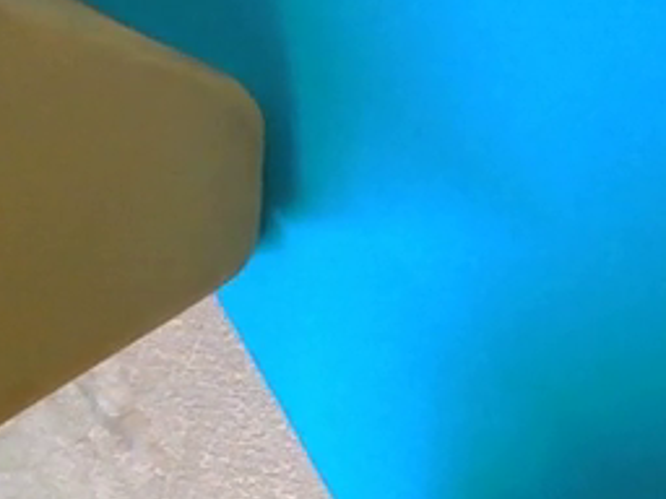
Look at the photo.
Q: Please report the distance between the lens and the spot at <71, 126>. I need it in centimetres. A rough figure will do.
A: Approximately 7 centimetres.
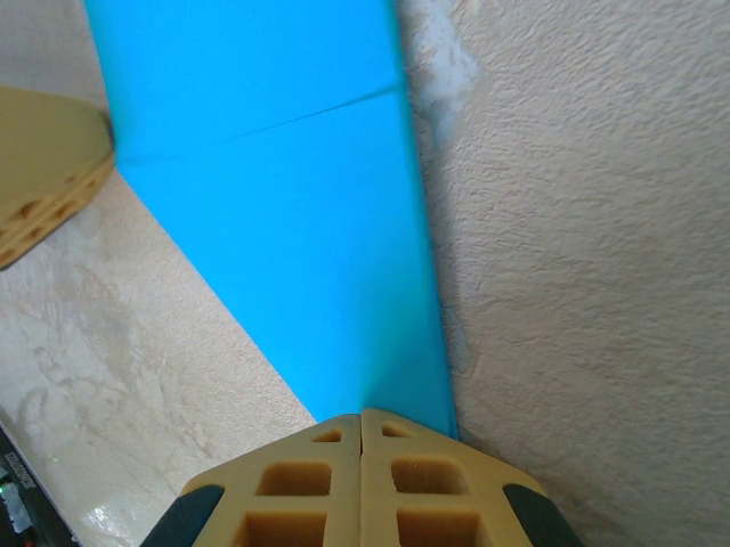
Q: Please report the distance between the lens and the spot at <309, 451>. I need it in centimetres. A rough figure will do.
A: Approximately 7 centimetres.
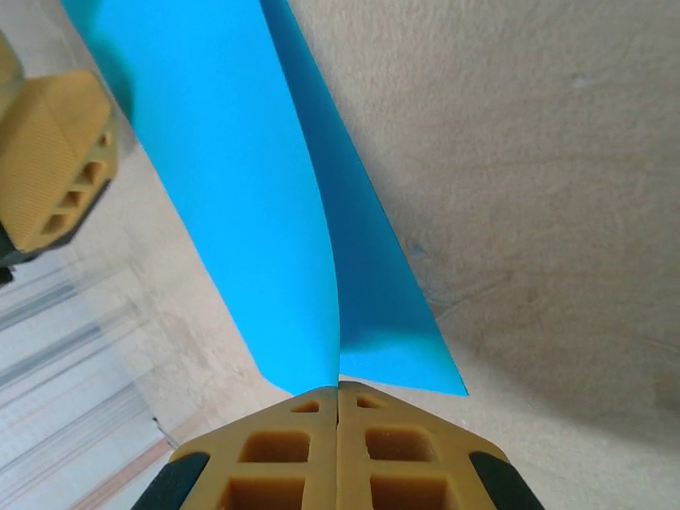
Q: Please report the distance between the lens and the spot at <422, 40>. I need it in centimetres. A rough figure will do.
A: Approximately 7 centimetres.
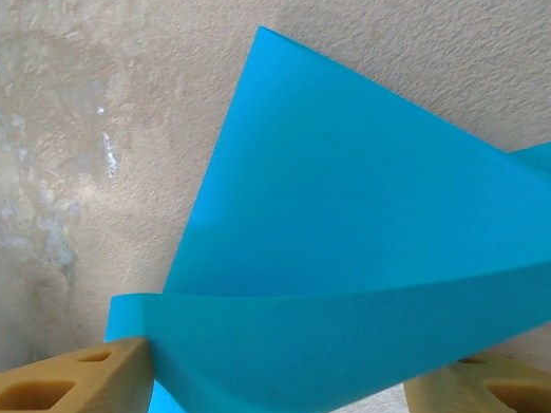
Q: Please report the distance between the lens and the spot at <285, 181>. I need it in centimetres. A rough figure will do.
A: Approximately 9 centimetres.
